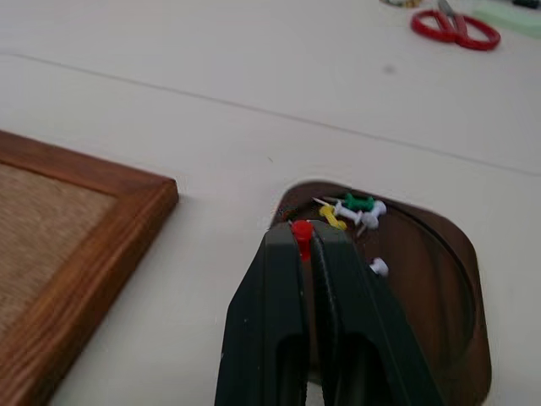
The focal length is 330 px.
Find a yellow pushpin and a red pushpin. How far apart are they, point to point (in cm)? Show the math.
Yellow pushpin: at (325, 211), depth ≈ 15.6 cm
Red pushpin: at (301, 228), depth ≈ 9.1 cm
Gap in the image plane ≈ 1.9 cm
Depth gap = 15.6 - 9.1 = 6.5 cm
Straight-line distance = √(gap in the image plane² + depth gap²) = √(1.9² + 6.5²) = 6.8 cm
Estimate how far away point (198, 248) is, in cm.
14.6
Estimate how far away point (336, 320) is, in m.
0.060
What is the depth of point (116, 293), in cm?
12.6
